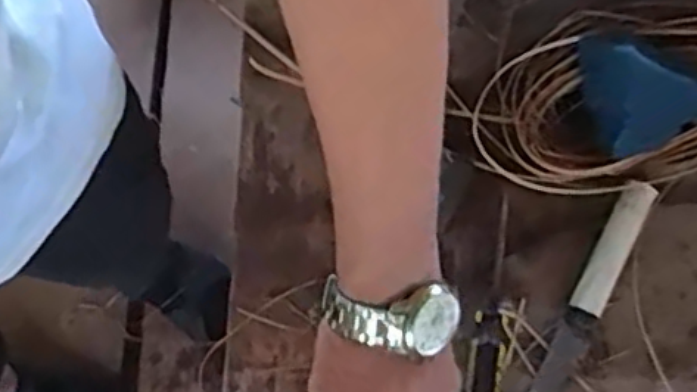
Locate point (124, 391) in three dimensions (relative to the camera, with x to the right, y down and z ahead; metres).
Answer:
(-0.337, 0.293, 1.228)

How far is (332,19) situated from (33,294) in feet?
3.274

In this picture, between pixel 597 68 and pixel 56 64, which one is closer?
pixel 56 64

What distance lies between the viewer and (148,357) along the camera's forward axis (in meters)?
1.241

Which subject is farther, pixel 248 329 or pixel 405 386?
pixel 248 329

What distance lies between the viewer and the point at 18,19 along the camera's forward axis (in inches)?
16.64

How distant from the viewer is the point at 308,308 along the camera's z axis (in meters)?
0.575

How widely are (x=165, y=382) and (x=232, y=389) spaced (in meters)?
0.674

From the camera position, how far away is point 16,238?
1.716 ft

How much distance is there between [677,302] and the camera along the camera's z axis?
58.0 cm

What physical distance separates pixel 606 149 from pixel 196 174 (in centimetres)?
86.8

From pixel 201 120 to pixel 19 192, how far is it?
822 millimetres

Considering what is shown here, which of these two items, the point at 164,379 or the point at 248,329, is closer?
the point at 248,329

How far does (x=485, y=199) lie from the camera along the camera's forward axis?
0.601 metres

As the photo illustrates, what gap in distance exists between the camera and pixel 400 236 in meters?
0.425

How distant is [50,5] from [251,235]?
20.7cm

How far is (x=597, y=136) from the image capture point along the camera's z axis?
57.3 centimetres

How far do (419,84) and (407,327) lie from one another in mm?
139

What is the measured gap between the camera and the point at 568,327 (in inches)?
22.33

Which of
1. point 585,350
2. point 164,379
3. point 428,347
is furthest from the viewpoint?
point 164,379

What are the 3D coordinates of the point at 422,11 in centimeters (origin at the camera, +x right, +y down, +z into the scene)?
(3.1, -7.9, 36.8)

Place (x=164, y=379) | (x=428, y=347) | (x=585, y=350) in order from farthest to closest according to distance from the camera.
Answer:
(x=164, y=379)
(x=585, y=350)
(x=428, y=347)

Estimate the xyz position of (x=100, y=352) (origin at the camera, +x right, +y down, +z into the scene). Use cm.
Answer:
(-36.9, 23.4, 121.8)
